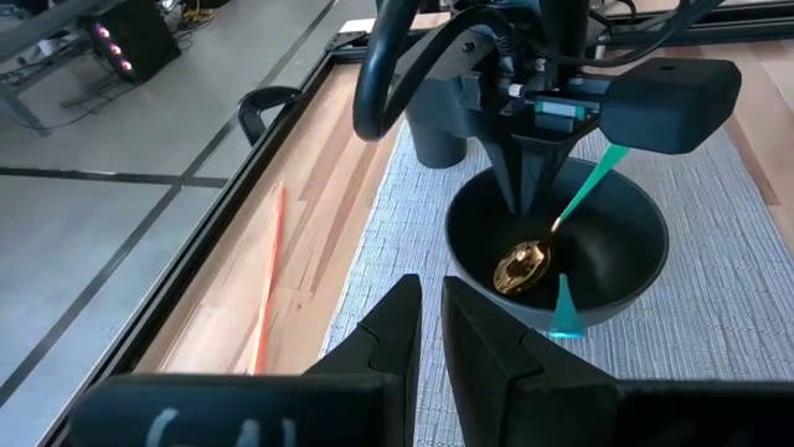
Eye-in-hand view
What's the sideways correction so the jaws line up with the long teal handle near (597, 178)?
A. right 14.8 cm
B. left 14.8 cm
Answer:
A.
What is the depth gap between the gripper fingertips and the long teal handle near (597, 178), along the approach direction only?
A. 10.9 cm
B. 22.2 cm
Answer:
B.
